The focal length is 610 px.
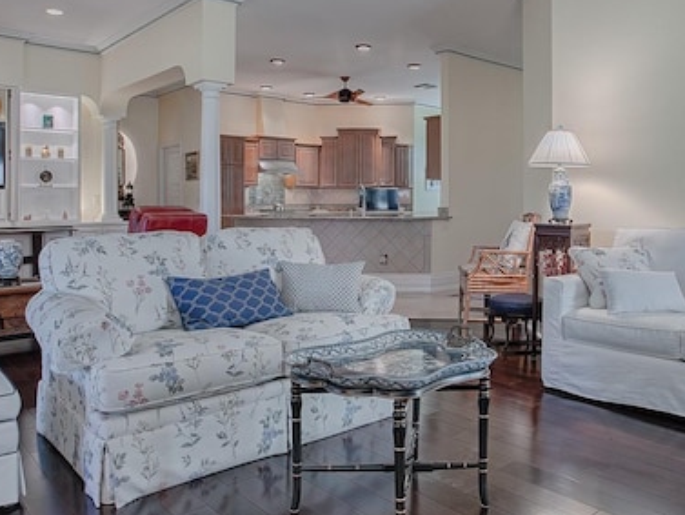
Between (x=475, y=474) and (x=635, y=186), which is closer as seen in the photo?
(x=475, y=474)

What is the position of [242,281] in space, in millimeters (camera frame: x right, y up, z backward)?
(-514, -114, -3177)

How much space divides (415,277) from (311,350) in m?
5.51

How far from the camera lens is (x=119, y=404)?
2315 millimetres

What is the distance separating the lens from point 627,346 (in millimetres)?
3345

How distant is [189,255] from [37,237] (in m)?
4.69

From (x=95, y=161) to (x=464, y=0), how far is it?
510 centimetres

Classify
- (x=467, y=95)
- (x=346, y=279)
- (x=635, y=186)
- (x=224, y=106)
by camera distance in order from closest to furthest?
(x=346, y=279)
(x=635, y=186)
(x=467, y=95)
(x=224, y=106)

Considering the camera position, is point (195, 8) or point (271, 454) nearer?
point (271, 454)

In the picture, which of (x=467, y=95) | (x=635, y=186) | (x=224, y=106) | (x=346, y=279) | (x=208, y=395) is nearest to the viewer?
(x=208, y=395)

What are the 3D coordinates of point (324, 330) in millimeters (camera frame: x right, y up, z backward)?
(-86, -339, -2958)

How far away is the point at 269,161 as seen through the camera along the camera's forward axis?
32.1ft

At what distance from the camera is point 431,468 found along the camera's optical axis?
7.86 feet

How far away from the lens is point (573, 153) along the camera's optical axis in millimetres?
4051

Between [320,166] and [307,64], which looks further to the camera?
[320,166]

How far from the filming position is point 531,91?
5.01 meters

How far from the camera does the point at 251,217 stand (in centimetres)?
804

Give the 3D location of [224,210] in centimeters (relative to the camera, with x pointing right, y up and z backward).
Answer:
(-187, 77, -968)

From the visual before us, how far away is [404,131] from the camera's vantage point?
36.4ft

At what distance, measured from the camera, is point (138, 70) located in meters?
6.59

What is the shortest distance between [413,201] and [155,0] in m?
6.42

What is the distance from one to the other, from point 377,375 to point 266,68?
720cm

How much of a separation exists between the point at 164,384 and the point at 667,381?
249cm
